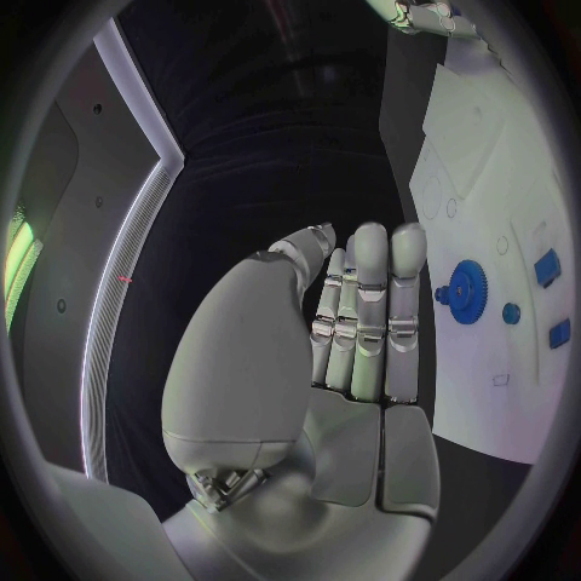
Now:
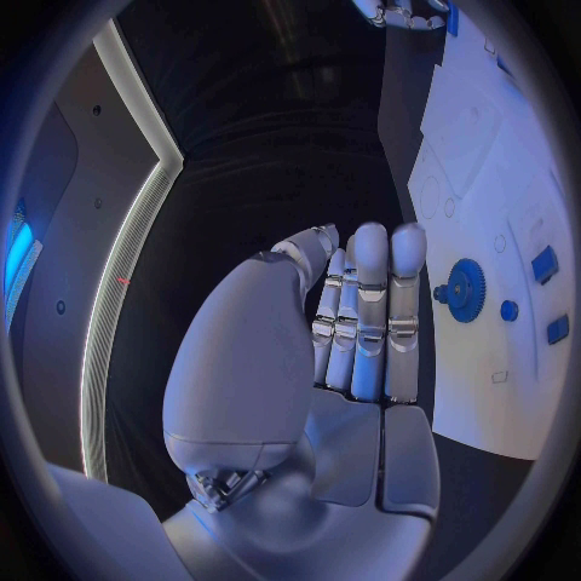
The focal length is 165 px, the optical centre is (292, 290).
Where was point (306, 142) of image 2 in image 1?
[307, 141]
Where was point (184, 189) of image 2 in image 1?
[185, 188]
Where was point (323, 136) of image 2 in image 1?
[324, 135]
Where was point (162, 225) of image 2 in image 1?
[163, 224]
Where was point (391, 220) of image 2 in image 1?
[391, 220]
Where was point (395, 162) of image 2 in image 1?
[396, 162]
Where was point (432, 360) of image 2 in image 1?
[433, 361]
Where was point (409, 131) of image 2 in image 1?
[411, 130]
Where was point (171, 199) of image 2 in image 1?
[171, 197]
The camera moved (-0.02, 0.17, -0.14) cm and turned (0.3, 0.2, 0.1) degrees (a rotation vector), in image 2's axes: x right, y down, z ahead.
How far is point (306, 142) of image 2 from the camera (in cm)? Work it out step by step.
Match in image 1: (307, 141)
Lens distortion: too large to triangulate
Estimated depth ≈ 96.7 cm
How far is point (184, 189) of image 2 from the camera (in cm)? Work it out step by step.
Match in image 1: (185, 188)
Lens distortion: too large to triangulate
Estimated depth ≈ 117.4 cm
